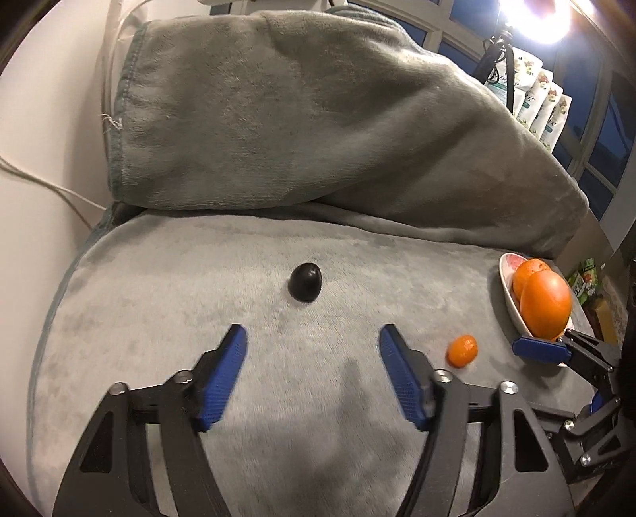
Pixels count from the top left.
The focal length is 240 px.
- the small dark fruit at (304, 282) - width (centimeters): 2.4
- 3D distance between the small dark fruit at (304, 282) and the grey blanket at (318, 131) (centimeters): 12.3
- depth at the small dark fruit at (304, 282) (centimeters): 17.1
